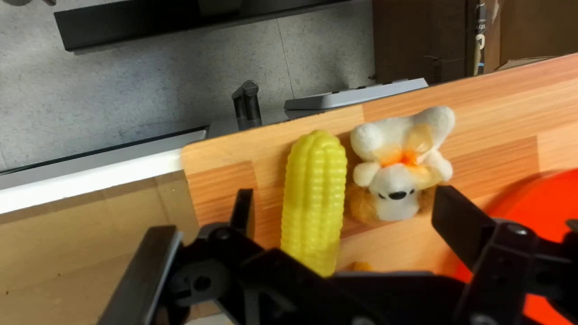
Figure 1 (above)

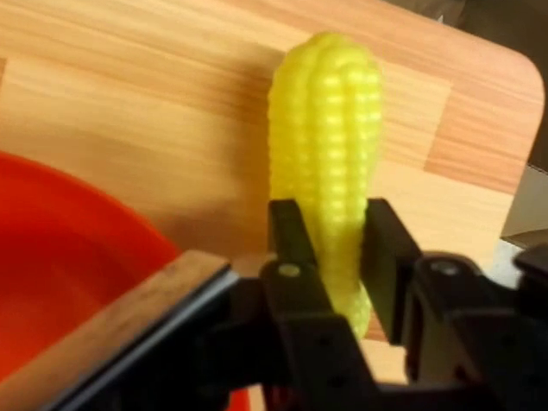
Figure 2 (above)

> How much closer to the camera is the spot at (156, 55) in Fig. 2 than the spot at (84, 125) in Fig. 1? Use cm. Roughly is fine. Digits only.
55
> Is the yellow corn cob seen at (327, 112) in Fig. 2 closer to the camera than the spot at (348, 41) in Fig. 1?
yes
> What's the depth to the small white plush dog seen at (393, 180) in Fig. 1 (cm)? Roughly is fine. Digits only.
17
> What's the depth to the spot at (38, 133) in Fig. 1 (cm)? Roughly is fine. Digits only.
70
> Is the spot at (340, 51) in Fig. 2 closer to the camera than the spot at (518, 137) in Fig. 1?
yes
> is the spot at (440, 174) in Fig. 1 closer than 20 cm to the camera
yes
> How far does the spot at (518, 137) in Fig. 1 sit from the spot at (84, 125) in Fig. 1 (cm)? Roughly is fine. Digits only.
78
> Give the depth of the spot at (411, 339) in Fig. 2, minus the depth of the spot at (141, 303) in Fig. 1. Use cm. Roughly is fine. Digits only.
6
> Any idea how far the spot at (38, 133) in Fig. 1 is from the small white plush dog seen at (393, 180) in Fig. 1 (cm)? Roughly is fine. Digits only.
80
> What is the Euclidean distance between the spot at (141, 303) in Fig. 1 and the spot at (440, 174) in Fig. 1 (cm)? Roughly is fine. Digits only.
15
